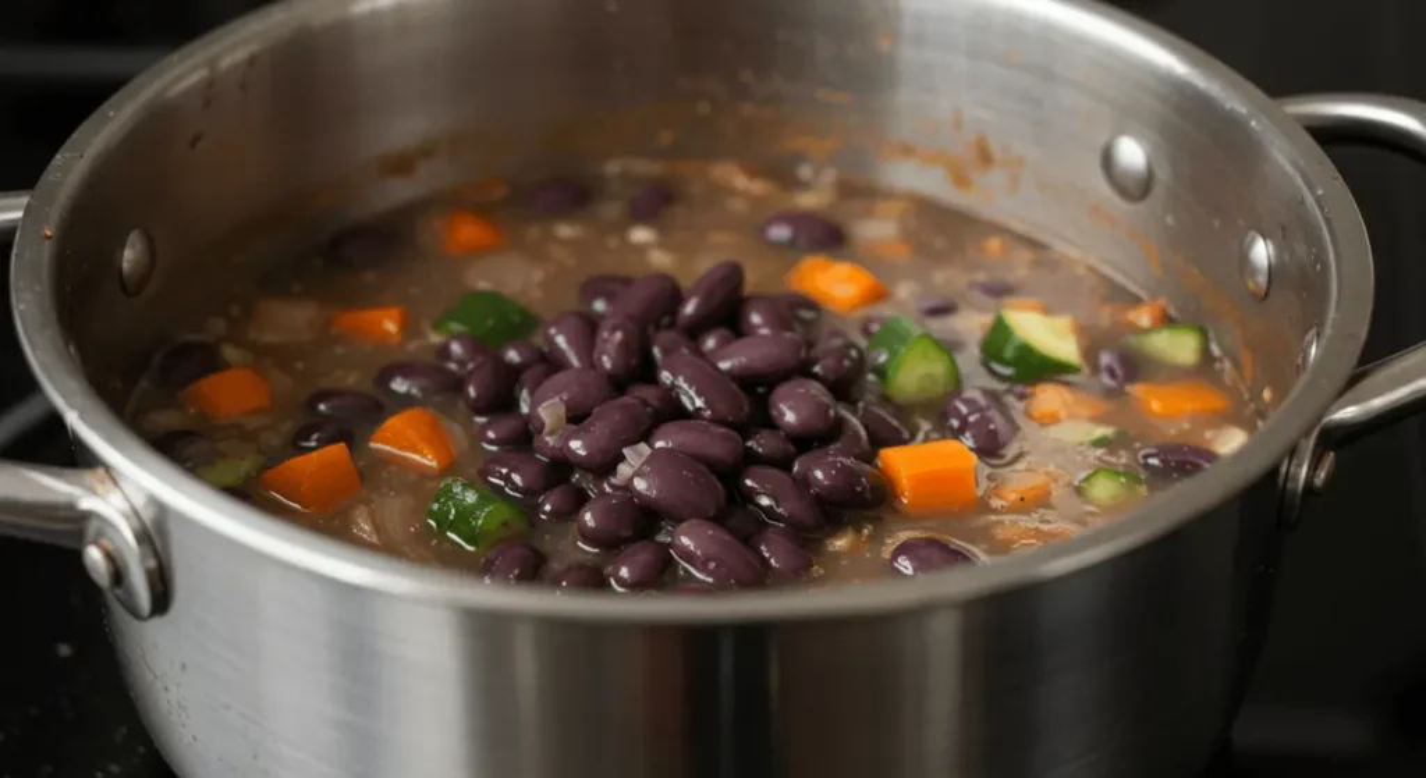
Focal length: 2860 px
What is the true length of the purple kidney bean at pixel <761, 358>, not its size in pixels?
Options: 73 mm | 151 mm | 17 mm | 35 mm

17 mm

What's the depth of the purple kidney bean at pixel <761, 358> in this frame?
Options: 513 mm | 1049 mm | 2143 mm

513 mm

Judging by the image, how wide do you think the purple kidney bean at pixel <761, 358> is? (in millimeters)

8 mm

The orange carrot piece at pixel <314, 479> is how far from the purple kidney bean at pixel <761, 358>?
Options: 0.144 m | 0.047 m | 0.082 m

0.082 m

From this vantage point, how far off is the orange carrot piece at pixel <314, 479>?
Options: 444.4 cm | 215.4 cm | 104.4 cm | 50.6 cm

50.6 cm

